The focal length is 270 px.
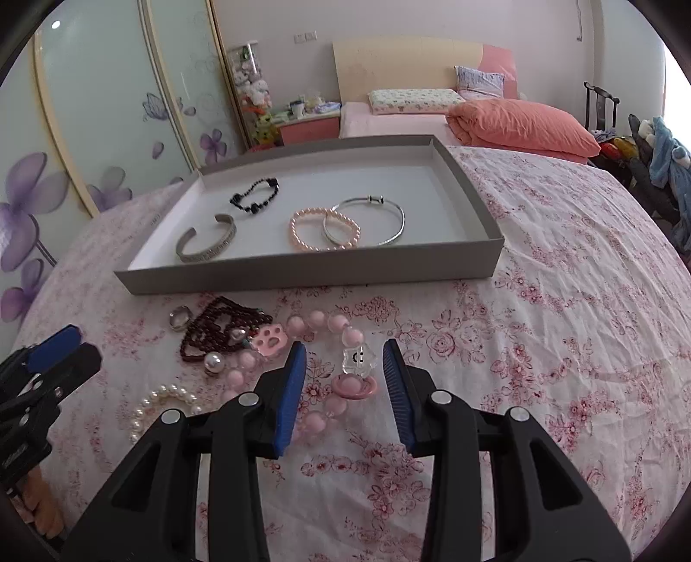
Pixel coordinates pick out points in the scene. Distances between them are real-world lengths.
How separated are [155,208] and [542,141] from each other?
1289 millimetres

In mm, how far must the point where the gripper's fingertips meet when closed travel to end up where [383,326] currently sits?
35

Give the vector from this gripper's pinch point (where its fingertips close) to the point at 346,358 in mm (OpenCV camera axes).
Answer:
(0, 3, 4)

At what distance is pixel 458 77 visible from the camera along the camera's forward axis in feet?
4.740

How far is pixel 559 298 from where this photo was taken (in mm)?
144

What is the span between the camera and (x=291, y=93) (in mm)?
1736

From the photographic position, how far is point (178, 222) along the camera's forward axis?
28.0 centimetres

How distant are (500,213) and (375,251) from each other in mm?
145

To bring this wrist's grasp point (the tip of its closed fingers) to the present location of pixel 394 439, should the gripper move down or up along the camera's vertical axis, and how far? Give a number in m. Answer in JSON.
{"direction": "down", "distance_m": 0.039}

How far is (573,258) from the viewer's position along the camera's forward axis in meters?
0.165

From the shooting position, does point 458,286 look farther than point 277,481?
Yes

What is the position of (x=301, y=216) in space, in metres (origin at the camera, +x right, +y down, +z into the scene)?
(-0.039, -0.058, 0.233)

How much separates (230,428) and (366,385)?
3.08 inches

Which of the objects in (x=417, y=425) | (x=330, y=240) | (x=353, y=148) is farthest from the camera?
(x=353, y=148)

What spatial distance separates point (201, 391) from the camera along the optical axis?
13.7 centimetres

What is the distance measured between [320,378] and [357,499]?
6.9cm

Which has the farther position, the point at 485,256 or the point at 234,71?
the point at 234,71

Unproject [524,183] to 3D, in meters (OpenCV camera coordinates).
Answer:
(0.212, -0.114, 0.248)

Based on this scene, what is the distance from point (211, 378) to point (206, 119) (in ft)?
6.294

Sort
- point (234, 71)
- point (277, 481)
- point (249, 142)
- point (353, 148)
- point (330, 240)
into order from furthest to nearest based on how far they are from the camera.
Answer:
point (249, 142)
point (234, 71)
point (353, 148)
point (330, 240)
point (277, 481)

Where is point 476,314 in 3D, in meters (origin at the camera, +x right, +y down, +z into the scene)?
(0.081, 0.021, 0.150)

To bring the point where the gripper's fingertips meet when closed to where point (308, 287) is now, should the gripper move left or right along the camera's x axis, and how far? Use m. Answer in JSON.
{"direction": "left", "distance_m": 0.027}

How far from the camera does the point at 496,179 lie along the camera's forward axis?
0.846ft

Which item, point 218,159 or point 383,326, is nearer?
point 383,326

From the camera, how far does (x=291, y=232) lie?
0.217 metres

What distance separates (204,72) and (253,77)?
38.4 centimetres

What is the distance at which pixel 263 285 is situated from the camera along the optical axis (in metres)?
0.181
